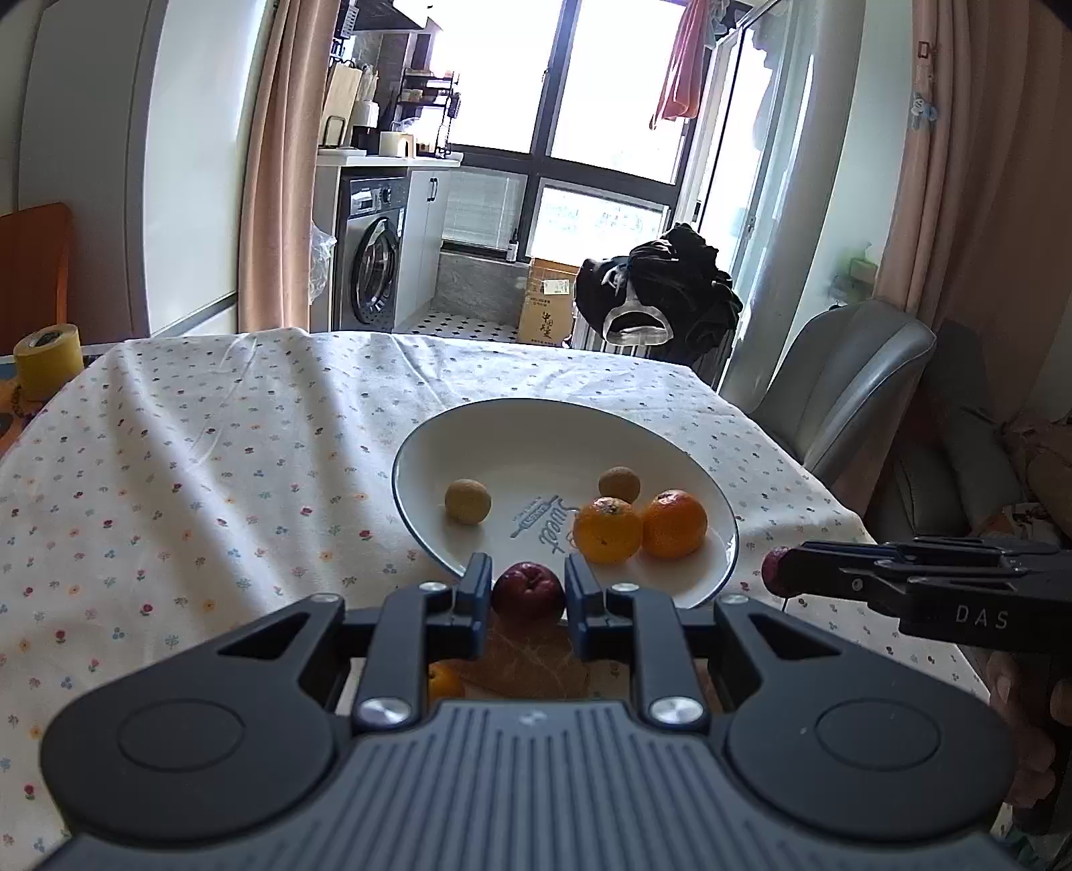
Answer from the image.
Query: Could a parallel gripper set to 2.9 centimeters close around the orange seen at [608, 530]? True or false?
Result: False
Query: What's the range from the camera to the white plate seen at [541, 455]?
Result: Estimated at 35.8 centimeters.
